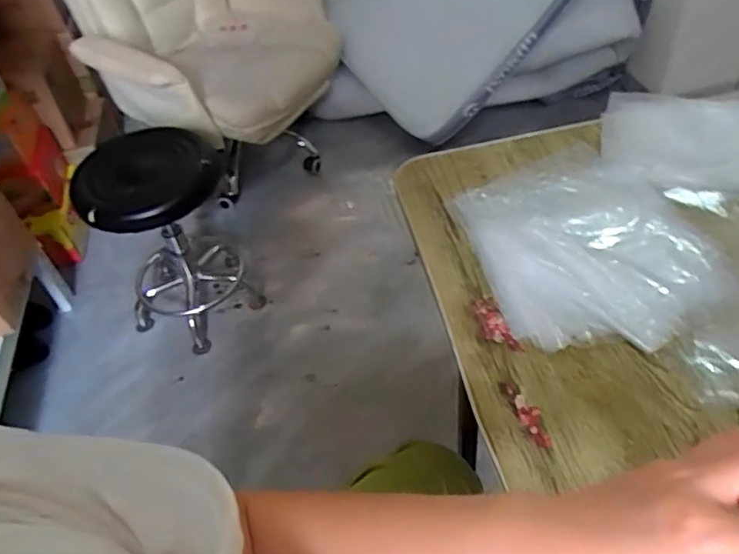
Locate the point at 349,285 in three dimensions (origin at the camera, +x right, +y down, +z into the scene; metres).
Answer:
(-0.057, 0.025, 1.708)

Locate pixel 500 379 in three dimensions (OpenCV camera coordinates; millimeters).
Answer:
(121, 95, 556)

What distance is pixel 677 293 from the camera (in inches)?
23.17

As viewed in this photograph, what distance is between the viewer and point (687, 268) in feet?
1.991

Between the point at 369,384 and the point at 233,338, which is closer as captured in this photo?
the point at 369,384

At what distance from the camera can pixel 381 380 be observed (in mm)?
1426

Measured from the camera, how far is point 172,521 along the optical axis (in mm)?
310

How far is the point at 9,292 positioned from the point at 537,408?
4.329 feet

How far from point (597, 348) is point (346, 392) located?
0.942m

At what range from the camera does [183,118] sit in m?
1.820

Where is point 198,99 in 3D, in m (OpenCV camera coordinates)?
(-0.500, -0.520, 1.746)

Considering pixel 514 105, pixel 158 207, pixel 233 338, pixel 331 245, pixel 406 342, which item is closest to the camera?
pixel 158 207

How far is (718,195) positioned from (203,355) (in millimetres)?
1305

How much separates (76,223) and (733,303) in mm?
1951

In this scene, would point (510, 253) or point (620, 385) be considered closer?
point (620, 385)

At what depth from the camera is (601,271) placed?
0.613 meters

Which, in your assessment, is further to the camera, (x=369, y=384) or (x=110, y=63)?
(x=110, y=63)

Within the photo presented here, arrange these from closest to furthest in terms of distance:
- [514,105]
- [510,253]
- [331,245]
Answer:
[510,253] → [331,245] → [514,105]

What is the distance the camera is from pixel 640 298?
1.929 ft

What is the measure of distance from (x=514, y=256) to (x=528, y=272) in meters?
0.024

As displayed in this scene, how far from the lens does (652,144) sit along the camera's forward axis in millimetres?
724

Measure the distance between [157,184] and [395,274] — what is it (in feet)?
2.254

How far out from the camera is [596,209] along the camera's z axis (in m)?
0.667
